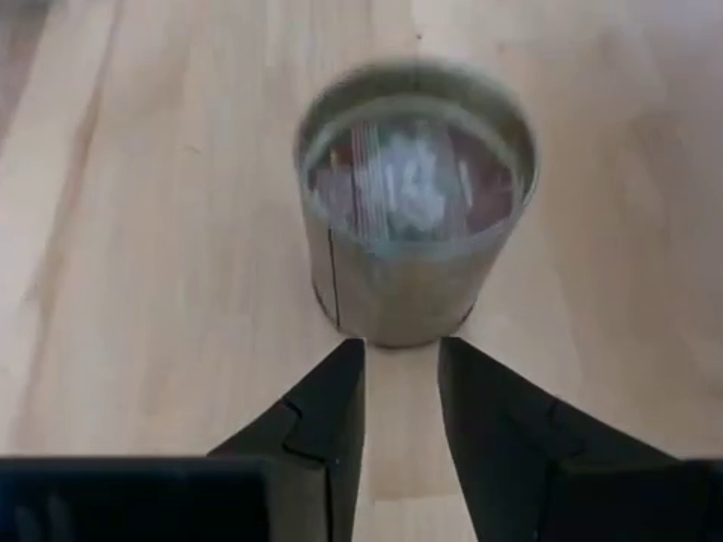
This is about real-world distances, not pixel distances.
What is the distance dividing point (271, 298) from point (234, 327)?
0.069 ft

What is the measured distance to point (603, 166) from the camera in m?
0.257

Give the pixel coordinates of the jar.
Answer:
(413, 211)

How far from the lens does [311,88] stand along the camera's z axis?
0.932ft

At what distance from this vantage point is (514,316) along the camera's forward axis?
21.8 cm

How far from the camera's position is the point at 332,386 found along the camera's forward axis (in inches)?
3.12

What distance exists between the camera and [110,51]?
0.299 metres

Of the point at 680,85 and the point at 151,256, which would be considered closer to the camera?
the point at 151,256

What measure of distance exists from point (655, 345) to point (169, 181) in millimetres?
244

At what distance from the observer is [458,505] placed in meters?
0.183

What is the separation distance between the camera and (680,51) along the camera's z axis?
0.298 m

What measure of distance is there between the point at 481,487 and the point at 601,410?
14.3 centimetres

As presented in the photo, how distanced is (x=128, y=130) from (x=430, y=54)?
18.1 cm

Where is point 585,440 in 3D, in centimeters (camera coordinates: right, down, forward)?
(2.8, 2.2, 6.2)

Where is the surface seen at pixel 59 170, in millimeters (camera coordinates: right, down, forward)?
(-160, -53, 256)

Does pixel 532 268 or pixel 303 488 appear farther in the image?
pixel 532 268

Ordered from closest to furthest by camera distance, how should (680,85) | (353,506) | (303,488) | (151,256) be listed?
(303,488)
(353,506)
(151,256)
(680,85)

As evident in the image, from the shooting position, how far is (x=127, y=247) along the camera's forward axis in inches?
9.21
